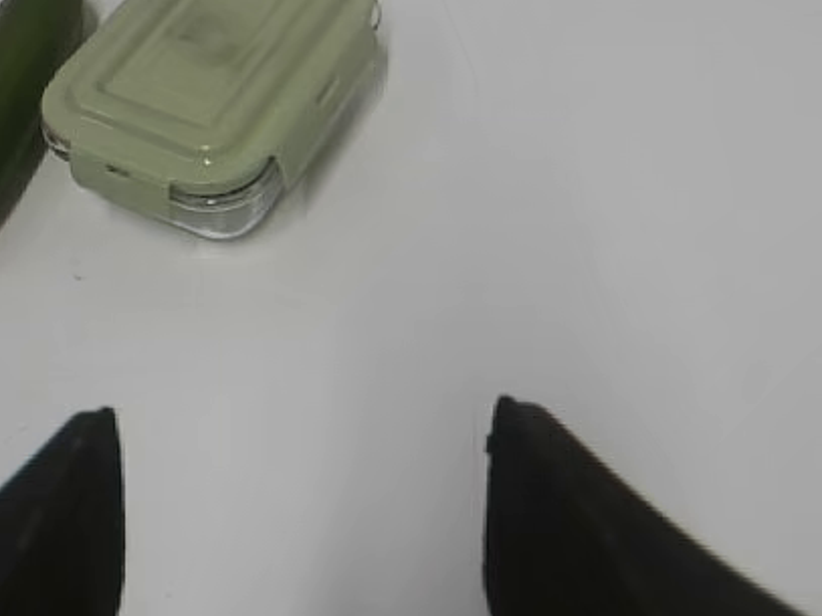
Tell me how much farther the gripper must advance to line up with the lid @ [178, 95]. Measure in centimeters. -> 28.5
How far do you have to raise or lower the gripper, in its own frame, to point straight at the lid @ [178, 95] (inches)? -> 1.0 down
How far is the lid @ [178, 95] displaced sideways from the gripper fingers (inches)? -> 1.7 to the left
